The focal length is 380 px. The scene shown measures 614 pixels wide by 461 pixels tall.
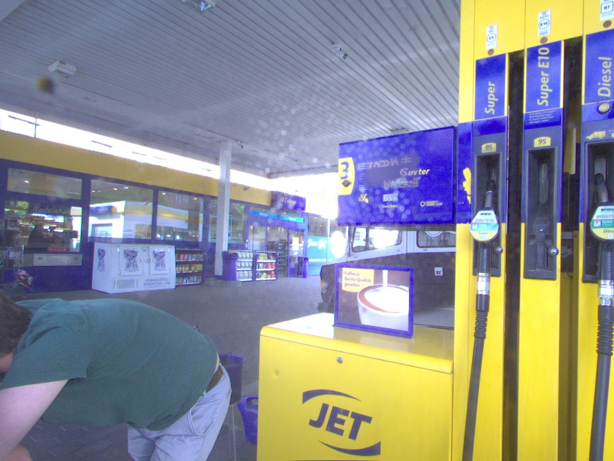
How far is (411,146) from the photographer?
150cm

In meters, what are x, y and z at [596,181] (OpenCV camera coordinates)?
(0.95, -0.15, 1.15)

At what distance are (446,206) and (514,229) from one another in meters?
0.21

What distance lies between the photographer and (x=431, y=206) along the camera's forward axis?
1202 millimetres

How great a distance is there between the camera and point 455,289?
5.05 metres

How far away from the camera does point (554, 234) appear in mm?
1087

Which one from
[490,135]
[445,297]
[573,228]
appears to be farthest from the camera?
[445,297]

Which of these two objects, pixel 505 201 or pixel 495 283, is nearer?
pixel 505 201

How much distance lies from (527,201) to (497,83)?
1.50 ft

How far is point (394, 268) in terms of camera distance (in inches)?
221

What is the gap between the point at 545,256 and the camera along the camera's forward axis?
1108mm

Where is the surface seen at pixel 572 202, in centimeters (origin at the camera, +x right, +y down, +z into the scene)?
(90, -9, 119)

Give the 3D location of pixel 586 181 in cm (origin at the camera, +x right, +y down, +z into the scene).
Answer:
(81, -13, 102)

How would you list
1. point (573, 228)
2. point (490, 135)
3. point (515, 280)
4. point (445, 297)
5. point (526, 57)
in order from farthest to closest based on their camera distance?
point (445, 297) > point (515, 280) > point (490, 135) > point (526, 57) > point (573, 228)

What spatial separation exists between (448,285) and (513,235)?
437cm

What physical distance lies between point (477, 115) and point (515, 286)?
13.8ft

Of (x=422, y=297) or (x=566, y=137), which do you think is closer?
(x=566, y=137)

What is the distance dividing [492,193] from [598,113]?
390 millimetres

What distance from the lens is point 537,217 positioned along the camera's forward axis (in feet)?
3.84

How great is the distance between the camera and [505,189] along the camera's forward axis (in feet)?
4.34

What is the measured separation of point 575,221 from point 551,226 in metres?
0.24

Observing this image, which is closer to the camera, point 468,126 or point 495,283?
point 468,126

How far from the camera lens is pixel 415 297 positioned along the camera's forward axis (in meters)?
5.40
